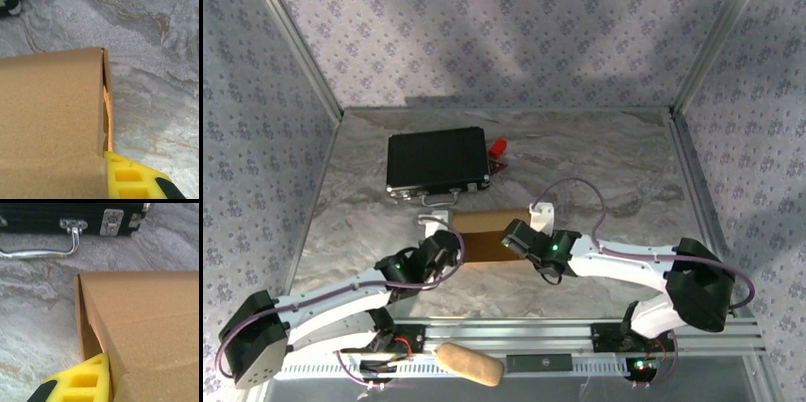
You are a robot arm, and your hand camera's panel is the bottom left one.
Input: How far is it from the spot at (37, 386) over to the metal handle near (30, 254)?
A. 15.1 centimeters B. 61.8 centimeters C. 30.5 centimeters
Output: A
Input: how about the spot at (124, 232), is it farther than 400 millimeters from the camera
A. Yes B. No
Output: B
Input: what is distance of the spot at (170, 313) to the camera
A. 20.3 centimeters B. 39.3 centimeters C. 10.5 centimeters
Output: C
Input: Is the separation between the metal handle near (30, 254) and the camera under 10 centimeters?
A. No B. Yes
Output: A
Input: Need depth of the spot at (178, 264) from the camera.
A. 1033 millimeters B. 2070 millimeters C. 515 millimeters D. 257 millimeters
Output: D
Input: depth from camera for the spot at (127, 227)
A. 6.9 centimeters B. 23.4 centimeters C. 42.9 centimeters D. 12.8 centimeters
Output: B
